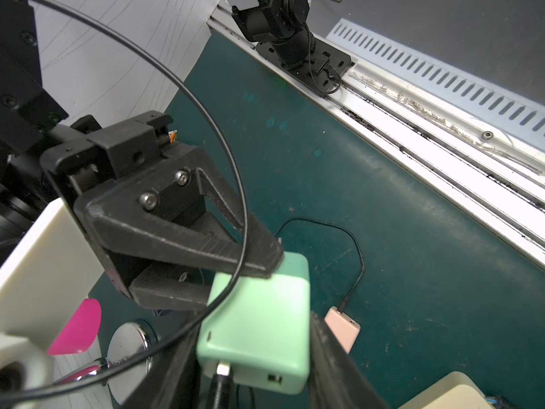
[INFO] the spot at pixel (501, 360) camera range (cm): 25.7
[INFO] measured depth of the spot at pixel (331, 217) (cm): 35.1
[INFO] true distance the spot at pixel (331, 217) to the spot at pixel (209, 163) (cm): 26.0
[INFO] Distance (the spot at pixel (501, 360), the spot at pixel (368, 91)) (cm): 33.8
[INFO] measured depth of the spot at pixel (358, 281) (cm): 31.7
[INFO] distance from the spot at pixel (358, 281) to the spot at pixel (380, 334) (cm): 6.3
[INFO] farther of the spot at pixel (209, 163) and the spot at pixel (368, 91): spot at pixel (368, 91)
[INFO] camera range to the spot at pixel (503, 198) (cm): 27.6
